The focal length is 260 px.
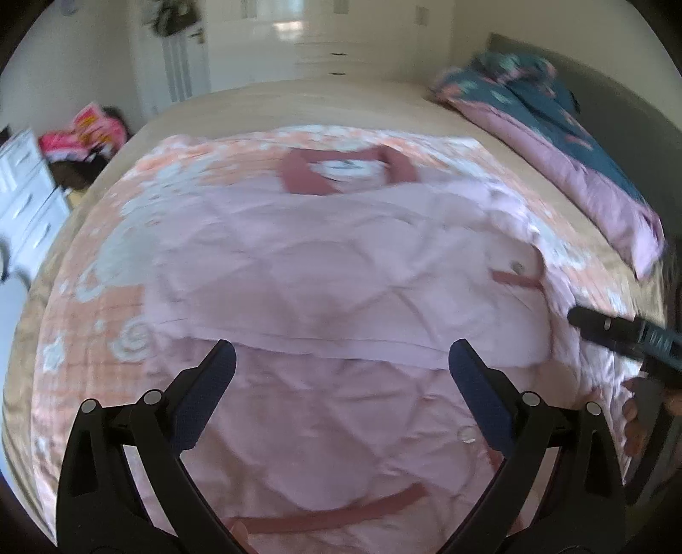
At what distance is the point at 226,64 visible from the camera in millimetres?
1610

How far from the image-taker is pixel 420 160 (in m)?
0.513

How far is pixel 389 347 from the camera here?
20.3 centimetres

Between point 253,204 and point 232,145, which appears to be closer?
point 253,204

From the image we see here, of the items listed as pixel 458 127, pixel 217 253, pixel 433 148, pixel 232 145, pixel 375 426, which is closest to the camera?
pixel 375 426

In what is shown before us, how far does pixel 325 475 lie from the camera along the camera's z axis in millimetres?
143

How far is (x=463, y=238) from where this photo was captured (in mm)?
267

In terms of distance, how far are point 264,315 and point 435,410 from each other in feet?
0.519

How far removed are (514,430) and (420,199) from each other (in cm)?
30.3

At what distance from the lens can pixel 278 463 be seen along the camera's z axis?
147mm

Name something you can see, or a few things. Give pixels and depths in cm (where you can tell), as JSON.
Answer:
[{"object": "orange patterned blanket", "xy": [106, 264]}, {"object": "pink quilted jacket", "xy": [341, 298], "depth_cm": 20.7}]

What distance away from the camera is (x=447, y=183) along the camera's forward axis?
0.348 meters

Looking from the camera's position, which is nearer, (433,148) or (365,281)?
(365,281)

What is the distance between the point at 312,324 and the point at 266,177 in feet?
0.902

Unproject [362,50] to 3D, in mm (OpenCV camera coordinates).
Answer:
(201, -2037, 1771)

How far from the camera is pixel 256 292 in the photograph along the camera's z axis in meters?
0.207

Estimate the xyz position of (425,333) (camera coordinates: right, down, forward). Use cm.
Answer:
(6.8, 5.0, 20.1)

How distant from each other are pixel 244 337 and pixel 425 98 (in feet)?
4.608
